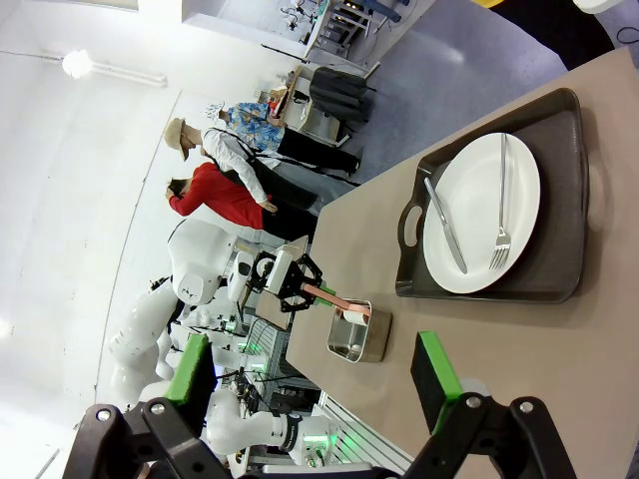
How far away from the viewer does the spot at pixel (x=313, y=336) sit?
Depth: 42.5 in.

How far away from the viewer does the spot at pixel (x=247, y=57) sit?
Depth: 152.0 in.

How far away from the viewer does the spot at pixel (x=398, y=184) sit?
Depth: 33.2 in.

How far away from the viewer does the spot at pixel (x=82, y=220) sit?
Depth: 147.2 in.

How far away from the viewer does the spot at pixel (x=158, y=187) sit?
Depth: 162.6 in.

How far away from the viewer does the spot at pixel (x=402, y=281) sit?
Depth: 27.0 in.

